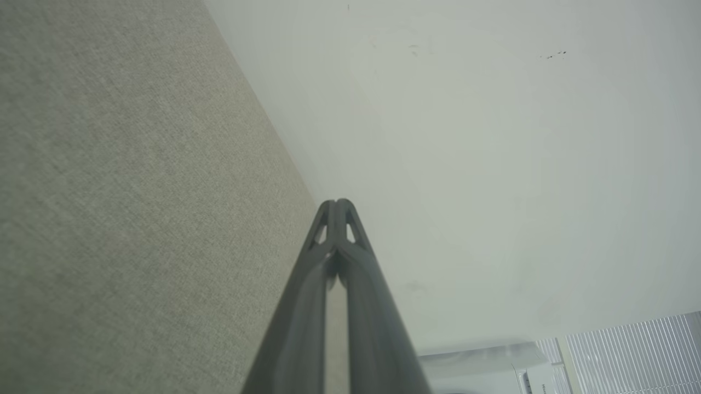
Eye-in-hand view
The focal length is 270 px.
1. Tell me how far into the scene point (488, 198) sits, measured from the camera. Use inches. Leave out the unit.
27.9
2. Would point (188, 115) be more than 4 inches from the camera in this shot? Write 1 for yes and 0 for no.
1
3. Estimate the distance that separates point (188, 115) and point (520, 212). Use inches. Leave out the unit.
31.6
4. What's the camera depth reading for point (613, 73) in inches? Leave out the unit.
20.7
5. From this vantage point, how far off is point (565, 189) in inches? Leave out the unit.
27.1
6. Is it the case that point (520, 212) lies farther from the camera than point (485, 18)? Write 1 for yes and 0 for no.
1
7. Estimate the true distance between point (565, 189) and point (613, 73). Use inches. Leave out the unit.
11.4
